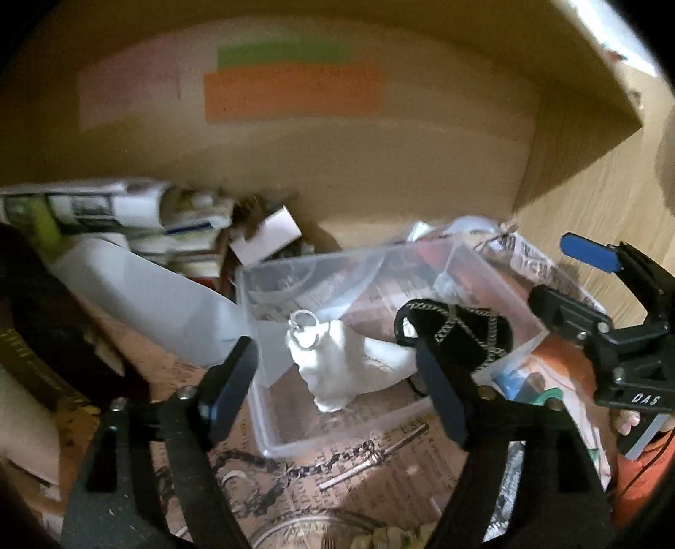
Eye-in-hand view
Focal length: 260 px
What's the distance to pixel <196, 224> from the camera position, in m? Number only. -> 0.198
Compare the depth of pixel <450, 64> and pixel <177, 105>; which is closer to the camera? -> pixel <177, 105>
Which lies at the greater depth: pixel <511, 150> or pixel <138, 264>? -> pixel <511, 150>
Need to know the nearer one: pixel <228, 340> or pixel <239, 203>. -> pixel <228, 340>
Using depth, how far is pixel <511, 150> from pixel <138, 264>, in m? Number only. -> 0.531
